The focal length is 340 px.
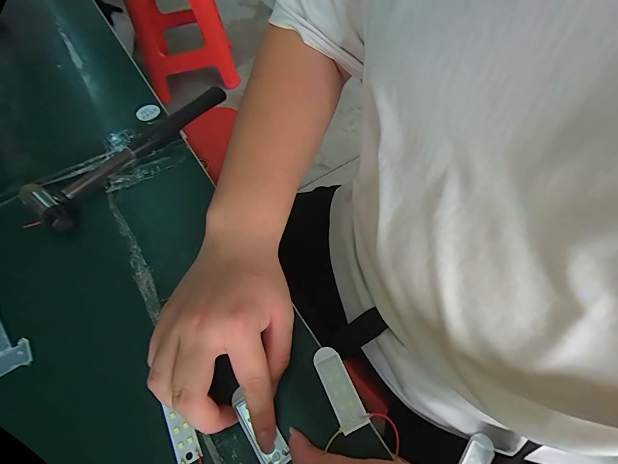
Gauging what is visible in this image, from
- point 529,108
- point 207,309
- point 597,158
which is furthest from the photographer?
point 207,309

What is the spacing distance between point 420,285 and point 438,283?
0.016 m

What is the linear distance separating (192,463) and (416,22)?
0.995 ft

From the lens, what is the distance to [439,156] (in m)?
0.210

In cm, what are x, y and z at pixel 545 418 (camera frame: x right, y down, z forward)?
(16.2, 12.8, 23.4)

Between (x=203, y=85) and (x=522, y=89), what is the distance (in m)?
1.713

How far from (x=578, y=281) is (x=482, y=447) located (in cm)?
20.0

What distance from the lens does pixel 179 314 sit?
0.233 meters

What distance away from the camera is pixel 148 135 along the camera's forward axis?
36.8 centimetres

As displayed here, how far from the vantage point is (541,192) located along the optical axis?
0.537 feet

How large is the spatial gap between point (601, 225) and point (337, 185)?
0.386 meters

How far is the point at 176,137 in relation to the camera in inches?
15.28

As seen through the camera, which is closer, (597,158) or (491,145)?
(597,158)

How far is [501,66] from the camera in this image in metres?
0.157

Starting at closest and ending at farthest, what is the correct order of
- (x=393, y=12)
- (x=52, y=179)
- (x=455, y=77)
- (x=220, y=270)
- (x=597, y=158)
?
(x=597, y=158), (x=455, y=77), (x=393, y=12), (x=220, y=270), (x=52, y=179)

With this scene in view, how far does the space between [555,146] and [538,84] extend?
0.028 m

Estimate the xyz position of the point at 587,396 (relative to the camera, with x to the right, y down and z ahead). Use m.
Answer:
(0.163, 0.096, 0.199)

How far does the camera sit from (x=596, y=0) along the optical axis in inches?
4.79

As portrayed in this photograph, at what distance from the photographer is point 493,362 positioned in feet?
0.706

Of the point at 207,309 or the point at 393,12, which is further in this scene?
the point at 207,309

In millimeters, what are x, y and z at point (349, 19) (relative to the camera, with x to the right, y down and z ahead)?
(34, -178, 286)

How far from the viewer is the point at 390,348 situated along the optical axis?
302mm
